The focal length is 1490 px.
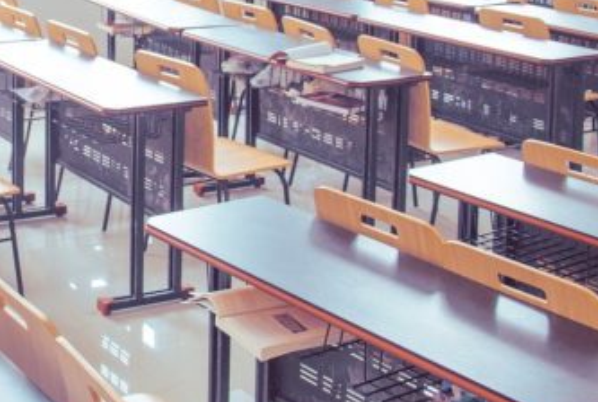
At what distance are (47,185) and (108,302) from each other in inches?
49.7

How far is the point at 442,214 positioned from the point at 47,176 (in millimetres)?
1691

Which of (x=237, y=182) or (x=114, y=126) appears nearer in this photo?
(x=114, y=126)

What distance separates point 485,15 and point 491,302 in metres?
3.91

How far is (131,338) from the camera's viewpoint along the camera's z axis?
4.91 m

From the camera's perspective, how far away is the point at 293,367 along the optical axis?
3.50m

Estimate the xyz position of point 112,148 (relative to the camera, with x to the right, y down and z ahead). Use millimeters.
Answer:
(-693, -197, 5507)

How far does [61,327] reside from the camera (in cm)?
499

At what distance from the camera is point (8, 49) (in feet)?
19.2

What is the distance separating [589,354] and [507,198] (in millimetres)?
1159

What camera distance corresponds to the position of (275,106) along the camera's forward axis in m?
6.35

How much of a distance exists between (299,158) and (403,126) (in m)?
1.72

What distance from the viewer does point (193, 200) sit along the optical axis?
6.47 m

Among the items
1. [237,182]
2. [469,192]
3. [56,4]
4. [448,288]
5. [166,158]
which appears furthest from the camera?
[56,4]

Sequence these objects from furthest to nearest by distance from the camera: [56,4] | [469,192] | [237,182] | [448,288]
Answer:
[56,4] → [237,182] → [469,192] → [448,288]

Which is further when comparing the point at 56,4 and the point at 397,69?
the point at 56,4

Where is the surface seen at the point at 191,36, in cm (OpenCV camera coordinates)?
(-46, -70, 636)

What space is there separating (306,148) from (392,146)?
0.64m

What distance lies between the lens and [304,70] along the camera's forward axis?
5.60 meters

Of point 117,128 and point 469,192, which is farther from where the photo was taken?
point 117,128

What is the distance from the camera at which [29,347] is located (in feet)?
8.94

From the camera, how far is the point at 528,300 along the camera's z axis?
9.98ft

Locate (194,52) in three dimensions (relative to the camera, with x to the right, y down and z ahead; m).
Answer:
(-0.47, -0.67, 6.69)
